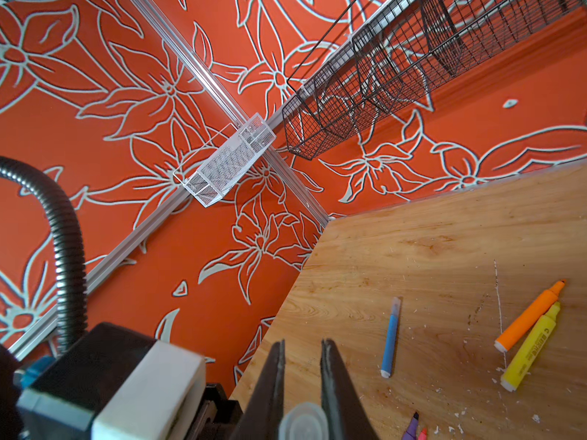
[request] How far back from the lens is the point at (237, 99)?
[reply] 783mm or so.
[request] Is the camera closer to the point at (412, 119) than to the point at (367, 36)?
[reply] No.
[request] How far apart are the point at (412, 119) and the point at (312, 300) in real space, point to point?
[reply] My estimate is 492mm.
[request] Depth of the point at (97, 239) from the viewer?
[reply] Around 587mm.
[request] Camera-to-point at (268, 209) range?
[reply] Its depth is about 851mm.
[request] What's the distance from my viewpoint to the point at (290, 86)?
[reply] Approximately 643mm.
